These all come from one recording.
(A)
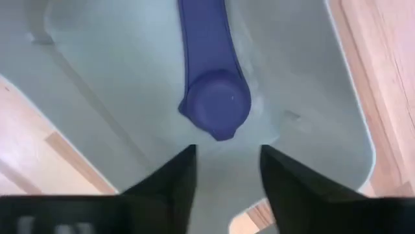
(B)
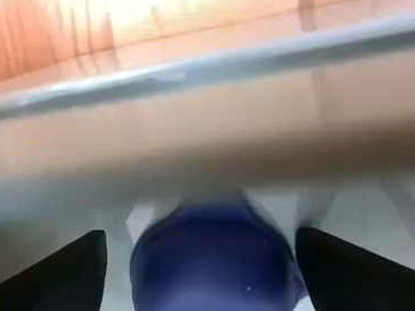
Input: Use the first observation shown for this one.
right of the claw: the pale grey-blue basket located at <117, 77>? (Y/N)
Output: N
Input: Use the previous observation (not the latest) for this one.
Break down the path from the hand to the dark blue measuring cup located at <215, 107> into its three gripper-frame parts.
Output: left 0.3in, then up 0.3in, then forward 2.2in
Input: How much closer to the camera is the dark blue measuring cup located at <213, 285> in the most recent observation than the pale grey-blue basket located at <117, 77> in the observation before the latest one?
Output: 2.6in
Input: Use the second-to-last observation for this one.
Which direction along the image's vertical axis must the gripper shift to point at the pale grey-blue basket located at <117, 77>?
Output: up
